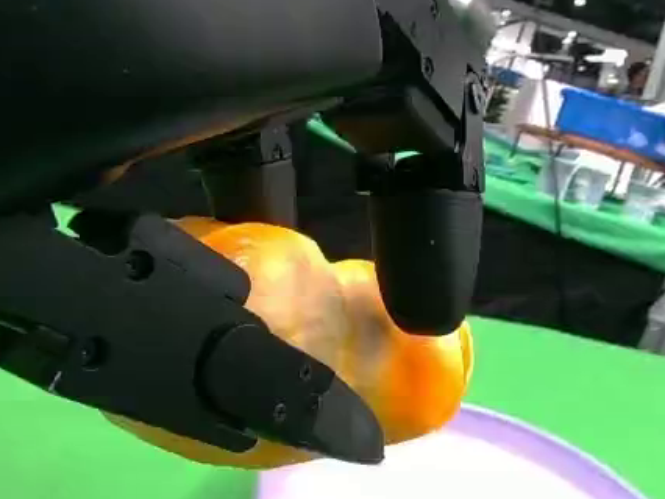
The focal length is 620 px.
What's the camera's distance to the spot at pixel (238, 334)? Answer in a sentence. The estimated depth of the spot at pixel (238, 334) from the camera is 99 millimetres.
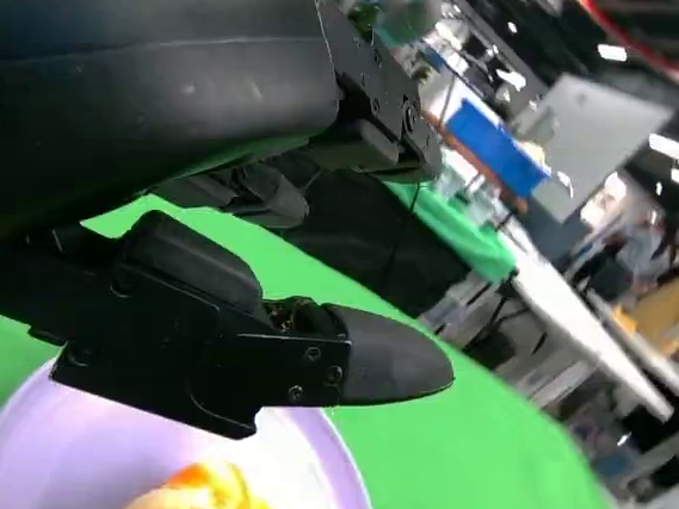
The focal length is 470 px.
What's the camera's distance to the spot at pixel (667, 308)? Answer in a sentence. The estimated depth of the spot at pixel (667, 308) from the camera is 2300 millimetres.
